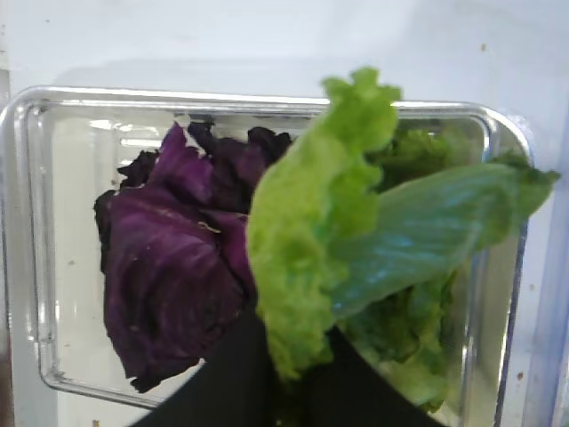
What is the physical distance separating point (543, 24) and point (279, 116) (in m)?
0.116

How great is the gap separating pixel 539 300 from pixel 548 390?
0.142 ft

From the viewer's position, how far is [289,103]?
19.0 cm

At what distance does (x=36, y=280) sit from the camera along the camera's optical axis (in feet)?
0.832

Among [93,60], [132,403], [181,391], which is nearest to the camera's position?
[181,391]

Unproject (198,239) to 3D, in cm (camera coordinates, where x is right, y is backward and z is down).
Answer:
(-3.8, -18.6, 1.7)

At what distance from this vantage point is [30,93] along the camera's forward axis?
236 mm

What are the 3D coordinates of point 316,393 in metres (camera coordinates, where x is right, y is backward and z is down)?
(0.005, -0.070, 0.031)

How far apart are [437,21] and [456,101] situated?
0.035 m

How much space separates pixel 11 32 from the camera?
0.248m

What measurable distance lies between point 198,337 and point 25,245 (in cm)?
12.6

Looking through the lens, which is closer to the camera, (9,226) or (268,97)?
(268,97)

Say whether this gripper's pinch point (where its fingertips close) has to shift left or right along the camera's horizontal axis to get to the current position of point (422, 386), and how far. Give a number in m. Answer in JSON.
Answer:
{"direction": "right", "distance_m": 0.055}

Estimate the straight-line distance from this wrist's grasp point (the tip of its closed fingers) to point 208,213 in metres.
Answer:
0.082

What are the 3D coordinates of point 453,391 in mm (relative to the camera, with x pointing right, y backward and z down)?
(77, -203, 89)

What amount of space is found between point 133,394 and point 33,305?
79mm

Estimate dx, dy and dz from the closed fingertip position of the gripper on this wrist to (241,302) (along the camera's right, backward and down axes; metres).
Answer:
(-0.020, -0.072, 0.012)

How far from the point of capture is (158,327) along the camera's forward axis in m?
0.198

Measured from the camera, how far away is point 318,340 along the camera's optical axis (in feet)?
0.281

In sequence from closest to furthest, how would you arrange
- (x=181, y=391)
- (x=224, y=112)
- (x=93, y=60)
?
(x=181, y=391) < (x=224, y=112) < (x=93, y=60)

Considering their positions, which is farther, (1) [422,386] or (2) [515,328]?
(2) [515,328]

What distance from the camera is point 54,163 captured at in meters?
0.248

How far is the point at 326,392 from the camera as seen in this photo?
0.230ft

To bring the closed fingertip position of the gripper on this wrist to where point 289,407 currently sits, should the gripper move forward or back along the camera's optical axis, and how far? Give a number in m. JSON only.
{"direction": "back", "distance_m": 0.036}

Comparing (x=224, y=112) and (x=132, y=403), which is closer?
(x=224, y=112)

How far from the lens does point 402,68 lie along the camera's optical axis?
19.6cm

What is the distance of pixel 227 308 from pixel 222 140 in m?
0.075
